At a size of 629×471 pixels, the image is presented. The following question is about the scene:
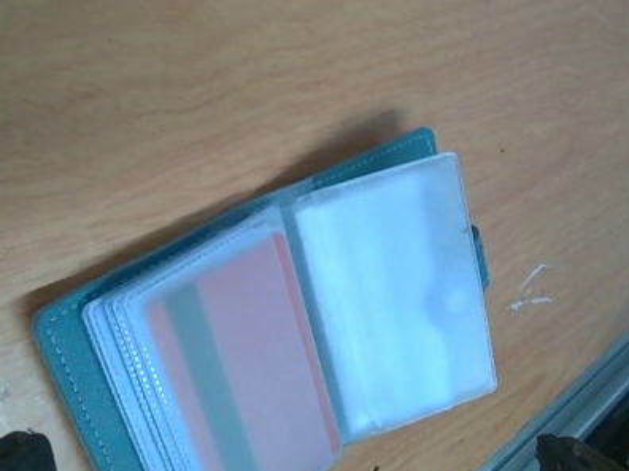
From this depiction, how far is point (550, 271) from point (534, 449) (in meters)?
0.105

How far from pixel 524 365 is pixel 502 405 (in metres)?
0.027

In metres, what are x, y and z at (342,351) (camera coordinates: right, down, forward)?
(0.010, 0.040, 0.217)

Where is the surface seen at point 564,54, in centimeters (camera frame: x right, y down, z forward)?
(13.2, -9.6, 33.6)

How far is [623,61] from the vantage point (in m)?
0.388

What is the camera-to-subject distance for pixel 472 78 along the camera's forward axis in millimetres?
278

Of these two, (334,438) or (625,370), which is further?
(625,370)

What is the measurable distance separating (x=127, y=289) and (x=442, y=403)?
130 mm

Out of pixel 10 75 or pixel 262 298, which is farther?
pixel 262 298

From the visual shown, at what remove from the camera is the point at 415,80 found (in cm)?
25.0

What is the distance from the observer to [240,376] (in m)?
0.185

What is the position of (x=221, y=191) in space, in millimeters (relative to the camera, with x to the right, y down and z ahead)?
(-29, -14, 190)

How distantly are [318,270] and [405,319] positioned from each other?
0.128 ft

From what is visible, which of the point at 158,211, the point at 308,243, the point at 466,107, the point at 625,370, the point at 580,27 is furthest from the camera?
the point at 625,370

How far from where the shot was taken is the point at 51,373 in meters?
0.152

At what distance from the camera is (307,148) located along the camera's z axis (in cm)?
21.3

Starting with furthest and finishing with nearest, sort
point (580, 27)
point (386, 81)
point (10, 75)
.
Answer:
point (580, 27) → point (386, 81) → point (10, 75)

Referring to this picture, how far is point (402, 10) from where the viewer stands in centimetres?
24.1

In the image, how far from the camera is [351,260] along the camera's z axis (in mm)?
211

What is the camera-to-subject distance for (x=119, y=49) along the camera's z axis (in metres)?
0.164

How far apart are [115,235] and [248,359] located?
54 millimetres

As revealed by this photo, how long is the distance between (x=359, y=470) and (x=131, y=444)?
4.50 inches

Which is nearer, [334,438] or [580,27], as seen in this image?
[334,438]
